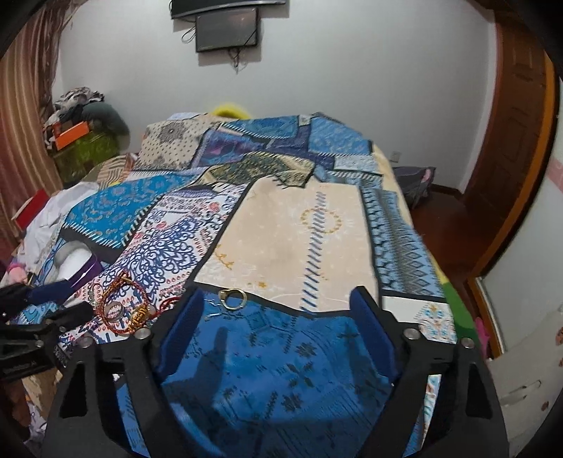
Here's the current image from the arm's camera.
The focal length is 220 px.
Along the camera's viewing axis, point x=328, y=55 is 98.1 centimetres out.
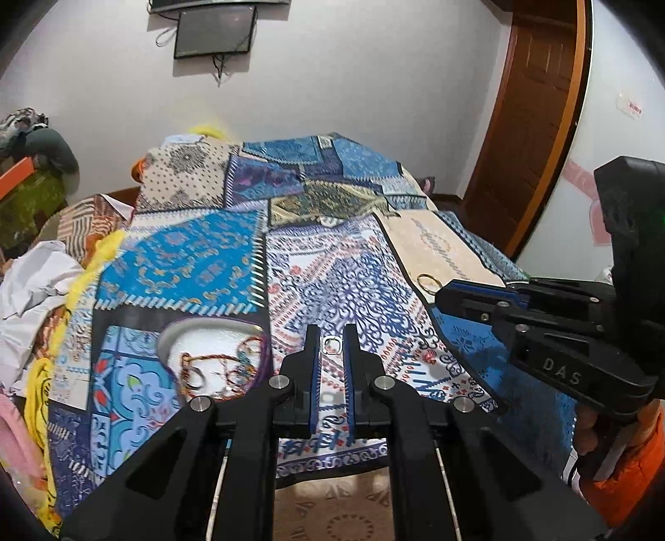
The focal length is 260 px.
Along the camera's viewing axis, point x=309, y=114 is 129.1 centimetres out.
